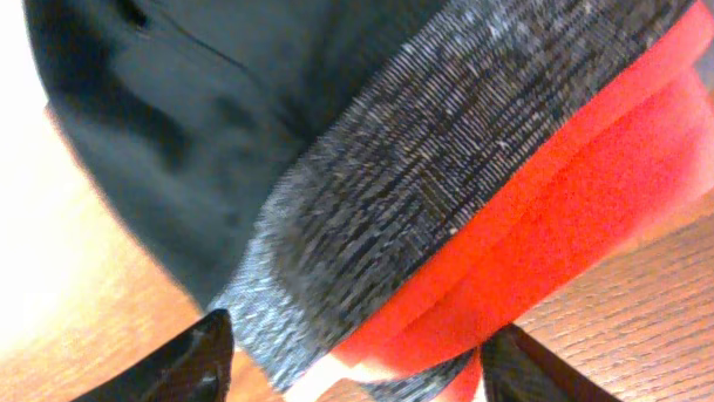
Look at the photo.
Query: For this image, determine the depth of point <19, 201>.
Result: About 0.399 metres.
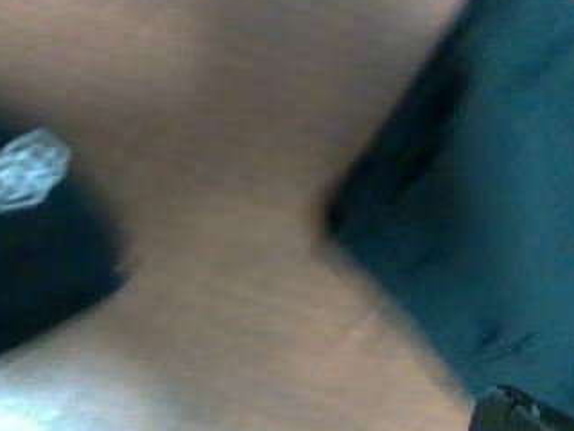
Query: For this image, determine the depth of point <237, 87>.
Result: About 0.179 metres.
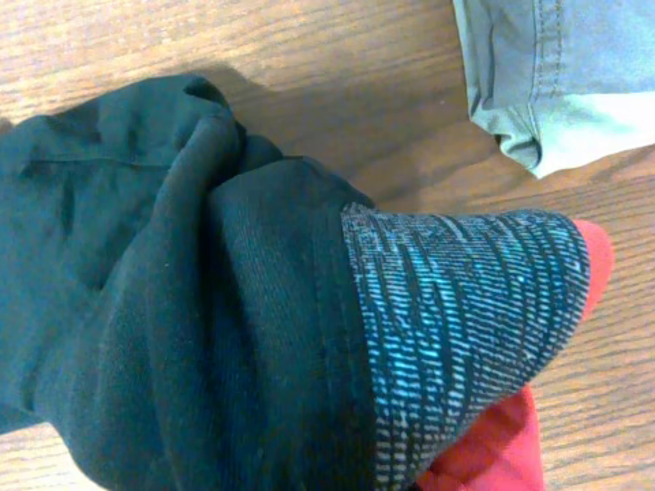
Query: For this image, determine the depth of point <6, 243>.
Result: About 0.234 metres.
